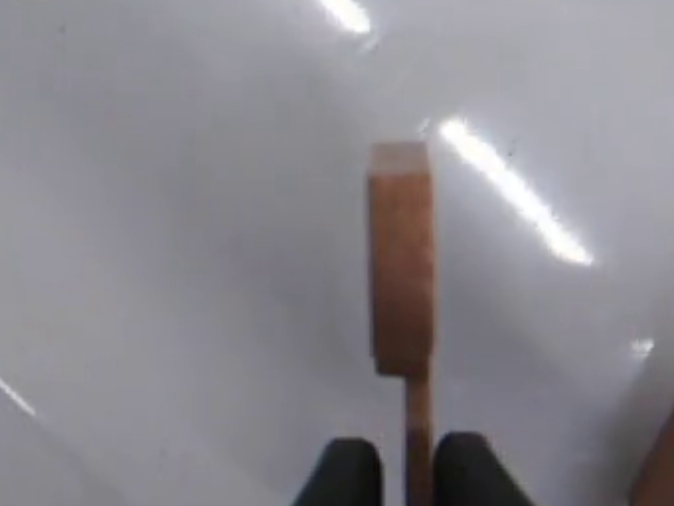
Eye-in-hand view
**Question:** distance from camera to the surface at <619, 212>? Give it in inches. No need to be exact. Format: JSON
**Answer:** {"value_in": 6}

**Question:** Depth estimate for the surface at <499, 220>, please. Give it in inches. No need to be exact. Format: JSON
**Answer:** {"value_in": 6}

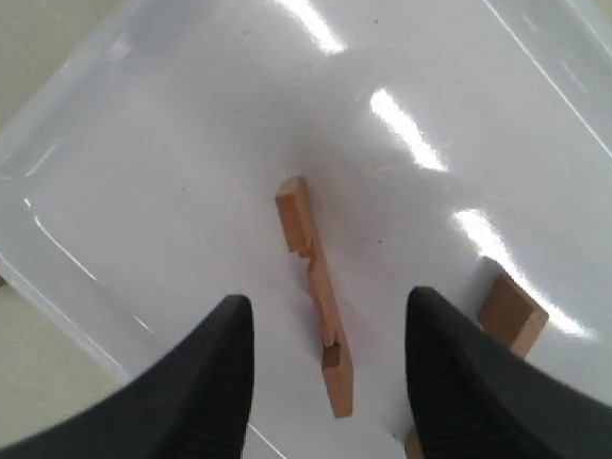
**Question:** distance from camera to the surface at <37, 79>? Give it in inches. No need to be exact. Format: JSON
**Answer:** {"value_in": 7}

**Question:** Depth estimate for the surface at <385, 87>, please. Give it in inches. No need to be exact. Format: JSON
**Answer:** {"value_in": 6}

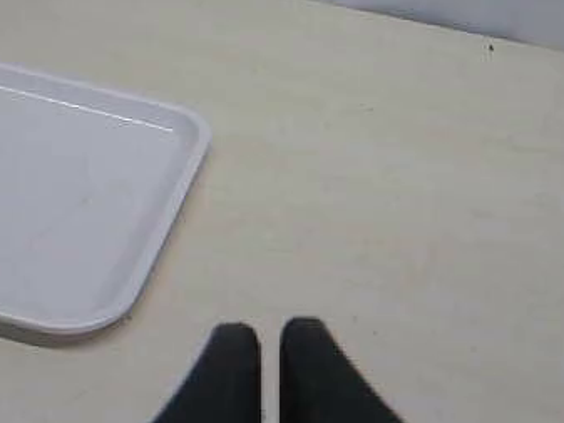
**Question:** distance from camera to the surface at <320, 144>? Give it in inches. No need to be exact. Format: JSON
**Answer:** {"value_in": 20}

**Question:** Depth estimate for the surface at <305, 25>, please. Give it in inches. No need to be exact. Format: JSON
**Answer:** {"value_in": 25}

